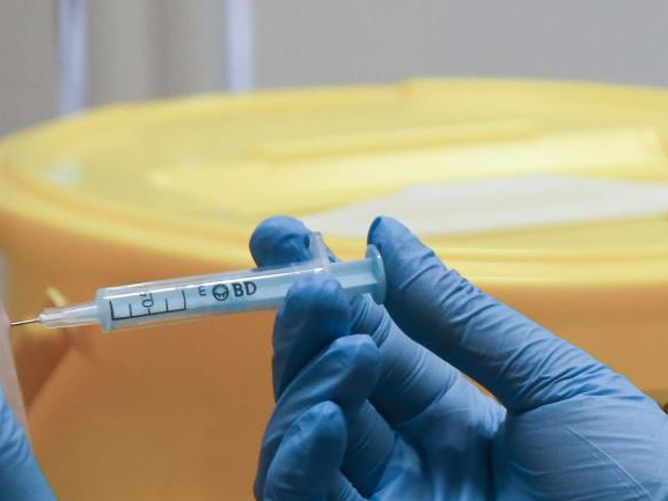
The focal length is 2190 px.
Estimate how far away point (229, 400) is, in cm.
57.0
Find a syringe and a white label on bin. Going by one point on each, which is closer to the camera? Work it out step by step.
Syringe: pixel (213, 293), depth ≈ 52.0 cm
White label on bin: pixel (528, 205), depth ≈ 64.1 cm
Compare the depths: 52.0 < 64.1
Closer: syringe
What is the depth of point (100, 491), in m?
0.598
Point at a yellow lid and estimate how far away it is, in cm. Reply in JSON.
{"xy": [507, 166], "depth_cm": 69.5}
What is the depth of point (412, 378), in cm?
54.2
